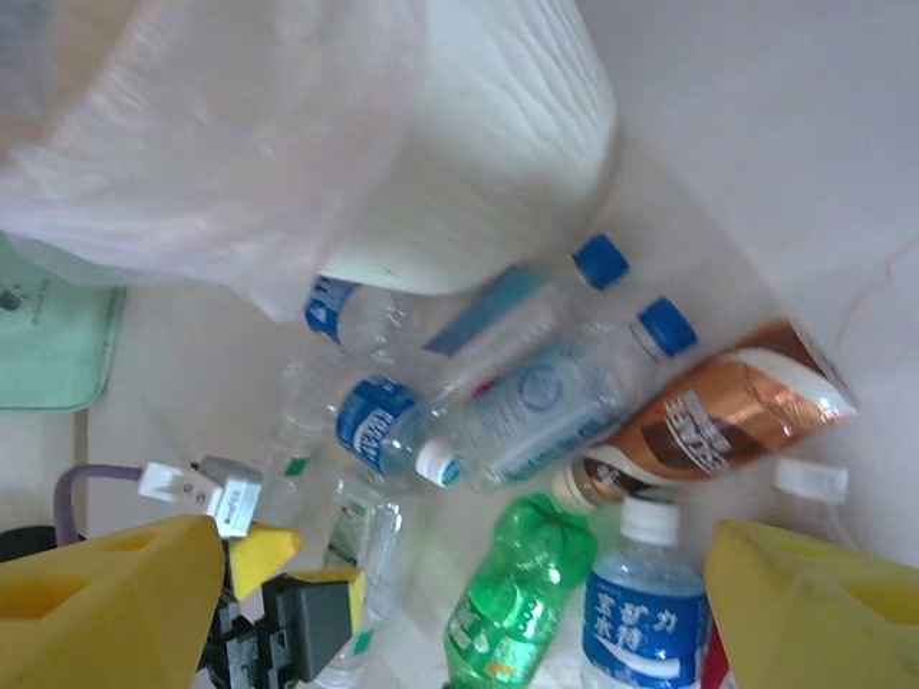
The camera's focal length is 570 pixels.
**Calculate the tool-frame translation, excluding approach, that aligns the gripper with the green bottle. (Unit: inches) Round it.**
Translate 1 in right and 9 in down.

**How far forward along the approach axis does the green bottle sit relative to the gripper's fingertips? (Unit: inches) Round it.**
Close to 6 in.

